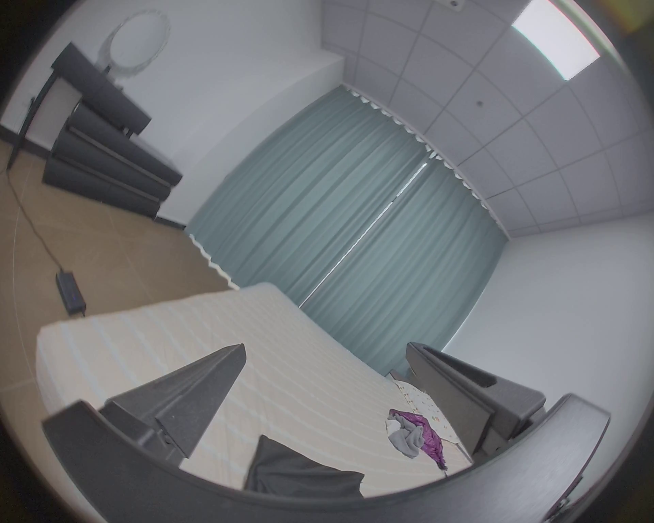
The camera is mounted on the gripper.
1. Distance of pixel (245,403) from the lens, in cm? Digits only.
34.6
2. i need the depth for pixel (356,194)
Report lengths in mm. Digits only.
1826
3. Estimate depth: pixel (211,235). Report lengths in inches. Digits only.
69.9
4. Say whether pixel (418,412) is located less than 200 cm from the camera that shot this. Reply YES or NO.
YES
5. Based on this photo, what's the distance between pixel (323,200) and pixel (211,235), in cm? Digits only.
131.2
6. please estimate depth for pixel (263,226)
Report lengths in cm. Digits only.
178.9
